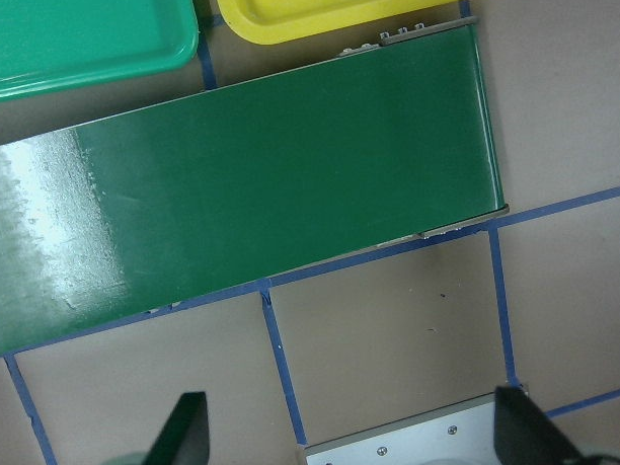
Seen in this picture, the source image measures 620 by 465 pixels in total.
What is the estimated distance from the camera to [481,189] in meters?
0.39

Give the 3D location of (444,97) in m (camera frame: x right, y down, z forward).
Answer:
(0.105, -0.105, 0.368)

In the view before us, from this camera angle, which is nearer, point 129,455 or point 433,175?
point 433,175

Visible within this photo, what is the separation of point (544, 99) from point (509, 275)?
0.579 ft

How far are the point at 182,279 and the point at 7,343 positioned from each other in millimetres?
143

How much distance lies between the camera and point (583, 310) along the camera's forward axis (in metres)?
0.51

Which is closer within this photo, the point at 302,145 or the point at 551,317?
the point at 302,145

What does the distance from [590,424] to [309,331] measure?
357 millimetres

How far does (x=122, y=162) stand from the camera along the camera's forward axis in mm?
347

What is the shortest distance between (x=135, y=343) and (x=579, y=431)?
504 millimetres

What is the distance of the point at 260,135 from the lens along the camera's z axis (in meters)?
0.36

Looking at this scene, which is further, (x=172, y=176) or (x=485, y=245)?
(x=485, y=245)

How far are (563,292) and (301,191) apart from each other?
32.0cm

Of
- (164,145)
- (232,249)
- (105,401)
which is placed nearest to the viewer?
(164,145)

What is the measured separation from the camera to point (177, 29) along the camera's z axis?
38.4 centimetres

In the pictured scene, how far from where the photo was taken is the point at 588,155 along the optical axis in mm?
468

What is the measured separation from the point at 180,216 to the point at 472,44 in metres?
0.26

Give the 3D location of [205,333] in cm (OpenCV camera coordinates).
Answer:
(-10.1, 9.8, 45.6)

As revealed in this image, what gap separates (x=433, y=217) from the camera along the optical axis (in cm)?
38.6

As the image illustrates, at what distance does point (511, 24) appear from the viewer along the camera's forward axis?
429mm

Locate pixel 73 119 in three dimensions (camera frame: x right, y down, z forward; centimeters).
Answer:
(-20.1, -9.6, 40.0)

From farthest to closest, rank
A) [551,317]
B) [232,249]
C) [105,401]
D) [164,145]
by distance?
[551,317] > [105,401] > [232,249] > [164,145]

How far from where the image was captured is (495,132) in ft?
1.48
